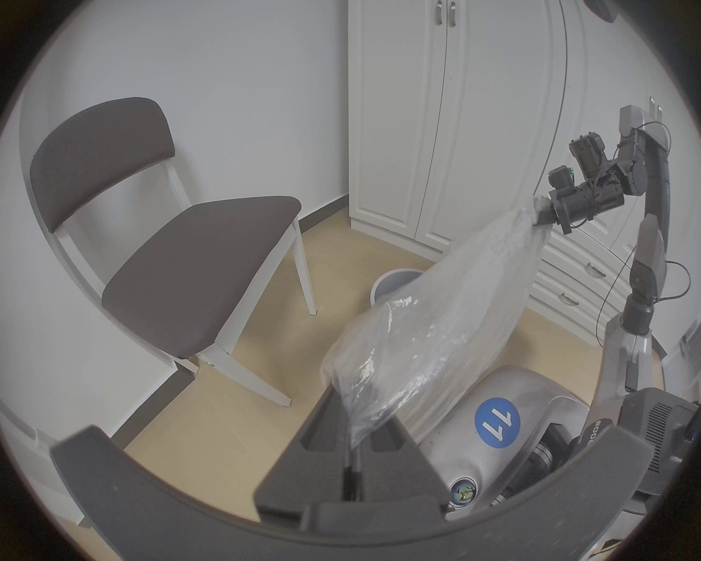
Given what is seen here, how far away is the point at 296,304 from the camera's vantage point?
2.424 feet

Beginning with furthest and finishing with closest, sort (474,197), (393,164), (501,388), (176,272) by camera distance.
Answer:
1. (393,164)
2. (474,197)
3. (501,388)
4. (176,272)

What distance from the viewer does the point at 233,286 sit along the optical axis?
222mm

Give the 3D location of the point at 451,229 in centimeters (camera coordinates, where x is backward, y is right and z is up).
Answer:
(-74.5, 44.1, 22.3)

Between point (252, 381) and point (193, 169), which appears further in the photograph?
point (193, 169)

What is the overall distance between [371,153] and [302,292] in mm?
688

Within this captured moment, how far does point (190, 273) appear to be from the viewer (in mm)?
234

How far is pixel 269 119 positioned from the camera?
59.8cm

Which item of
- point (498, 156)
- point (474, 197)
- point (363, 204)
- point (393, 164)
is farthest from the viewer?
point (363, 204)

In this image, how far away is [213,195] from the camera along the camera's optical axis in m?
0.58

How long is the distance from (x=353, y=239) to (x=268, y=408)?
88.1 cm

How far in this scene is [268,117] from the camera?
23.08 inches

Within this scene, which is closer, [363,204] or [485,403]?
[485,403]

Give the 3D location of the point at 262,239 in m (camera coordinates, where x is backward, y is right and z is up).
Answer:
(-0.292, -0.144, 0.067)

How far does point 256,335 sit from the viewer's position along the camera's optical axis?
0.64 m

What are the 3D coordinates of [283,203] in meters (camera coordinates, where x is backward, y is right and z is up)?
(-0.386, -0.145, 0.169)

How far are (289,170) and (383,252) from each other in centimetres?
62.5

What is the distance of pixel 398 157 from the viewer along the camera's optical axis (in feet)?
2.27

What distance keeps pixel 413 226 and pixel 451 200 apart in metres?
0.22

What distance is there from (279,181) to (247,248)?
0.69 meters

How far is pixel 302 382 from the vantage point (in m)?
0.53

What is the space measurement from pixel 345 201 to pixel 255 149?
0.75m

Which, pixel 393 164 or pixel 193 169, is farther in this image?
pixel 393 164
